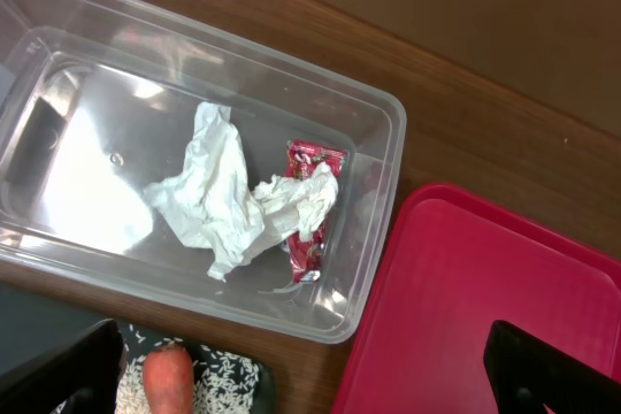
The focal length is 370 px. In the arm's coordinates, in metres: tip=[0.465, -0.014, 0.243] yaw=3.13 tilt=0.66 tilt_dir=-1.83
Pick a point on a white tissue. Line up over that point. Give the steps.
White tissue: pixel (229, 220)
Going straight down, the gripper lands at: (254, 293)
Offset right in the image: about -0.024 m
Offset up in the image: about 0.061 m
Image right, in the arm's axes = (cos(yaw), sin(yaw)) = (cos(3.13), sin(3.13)) = (-1.000, 0.012)
Image up, in the arm's axes = (-sin(yaw), cos(yaw)) = (-0.012, -1.000)
Move = offset right * image right + offset up * image up = -0.024 * (-1.000, 0.012) + 0.061 * (-0.012, -1.000) = (0.023, -0.061) m
Goal = tip + move = (0.465, -0.014) + (0.023, -0.061) = (0.488, -0.075) m
Distance to move = sqrt(0.023^2 + (-0.061)^2) = 0.065 m
Lined up to begin with (within 0.02 m)? 0.065 >= 0.02, so no
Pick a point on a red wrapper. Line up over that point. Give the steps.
Red wrapper: pixel (308, 154)
Going straight down, the gripper lands at: (254, 293)
Offset right in the image: about 0.045 m
Offset up in the image: about 0.127 m
Image right, in the arm's axes = (cos(yaw), sin(yaw)) = (cos(3.13), sin(3.13)) = (-1.000, 0.012)
Image up, in the arm's axes = (-sin(yaw), cos(yaw)) = (-0.012, -1.000)
Move = offset right * image right + offset up * image up = 0.045 * (-1.000, 0.012) + 0.127 * (-0.012, -1.000) = (-0.047, -0.126) m
Goal = tip + move = (0.465, -0.014) + (-0.047, -0.126) = (0.418, -0.140) m
Distance to move = sqrt((-0.047)^2 + (-0.126)^2) = 0.134 m
Lined up to begin with (within 0.02 m)? 0.134 >= 0.02, so no
